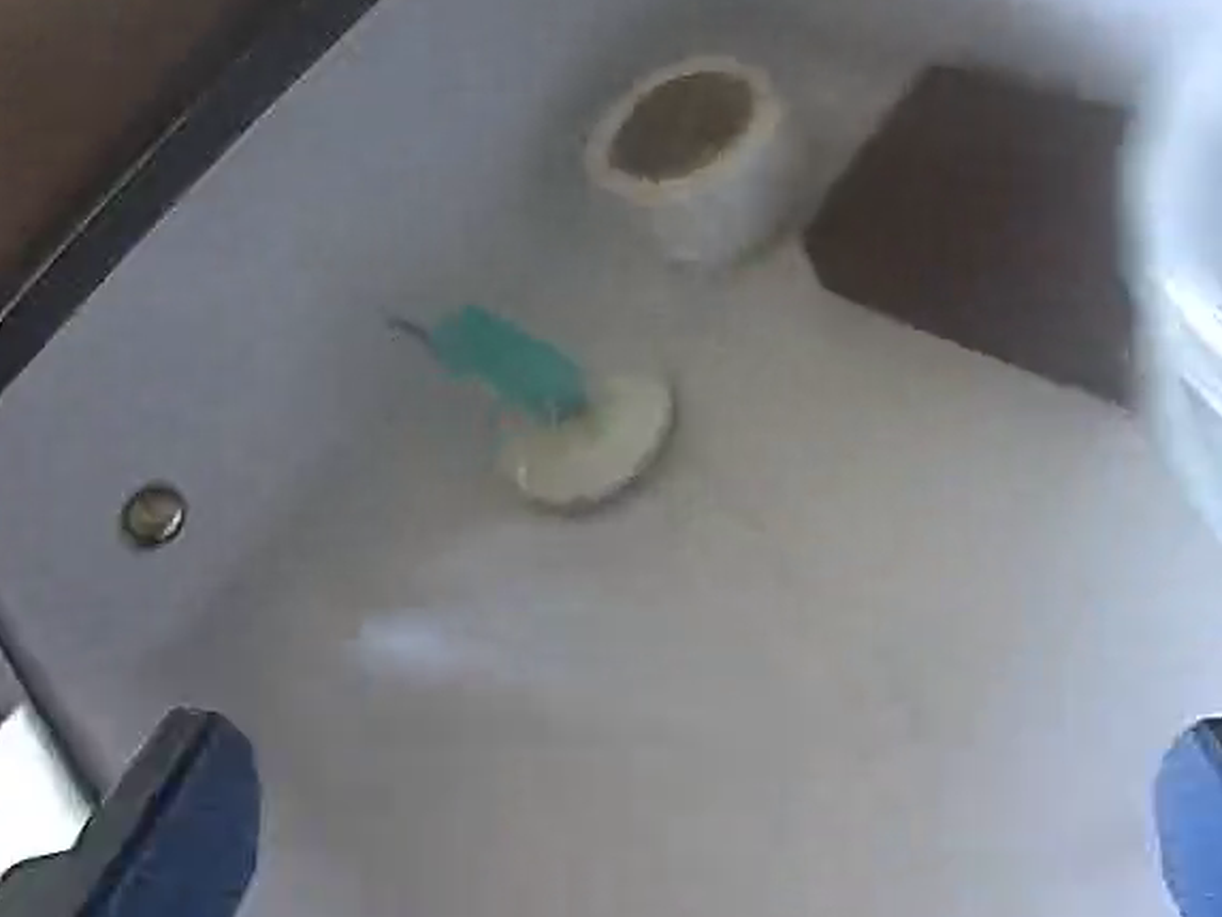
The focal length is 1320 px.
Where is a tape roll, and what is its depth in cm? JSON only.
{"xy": [694, 148], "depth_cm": 37.8}
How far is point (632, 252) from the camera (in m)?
0.394
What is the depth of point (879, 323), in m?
0.347
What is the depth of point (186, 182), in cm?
31.9
